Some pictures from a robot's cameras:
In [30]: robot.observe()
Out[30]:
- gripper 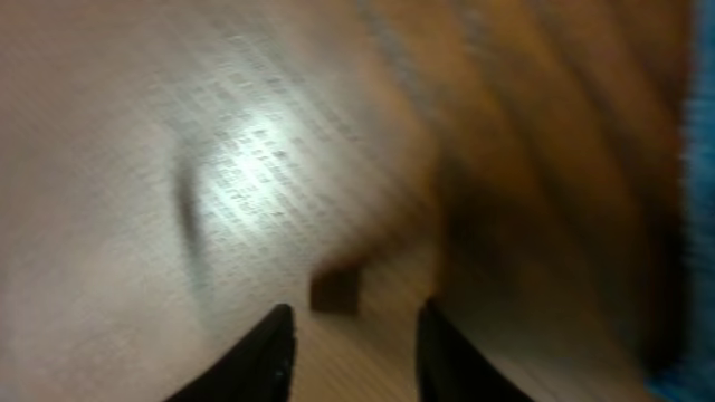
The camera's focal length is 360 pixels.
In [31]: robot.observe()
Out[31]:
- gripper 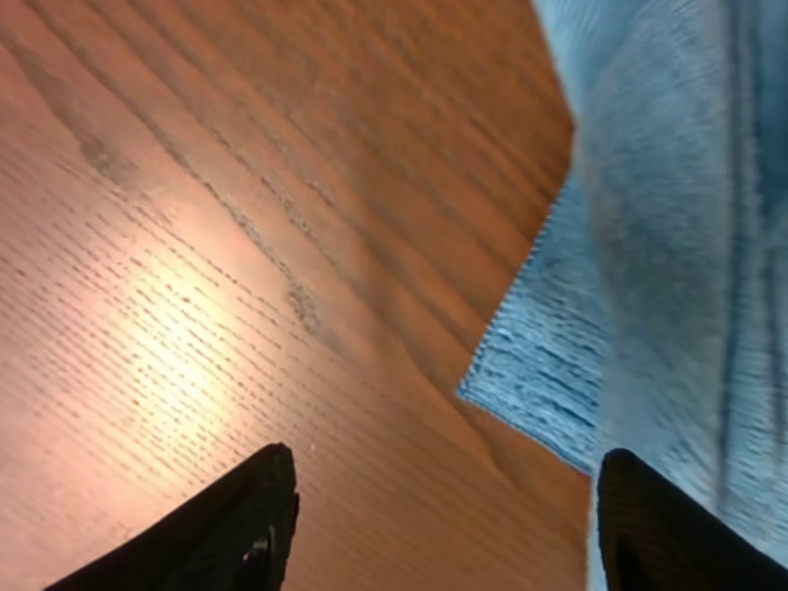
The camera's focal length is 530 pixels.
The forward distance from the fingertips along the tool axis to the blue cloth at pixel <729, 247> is 96 mm.
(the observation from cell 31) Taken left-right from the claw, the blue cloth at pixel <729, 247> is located 94 mm right.
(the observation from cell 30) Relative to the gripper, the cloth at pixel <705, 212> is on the right.
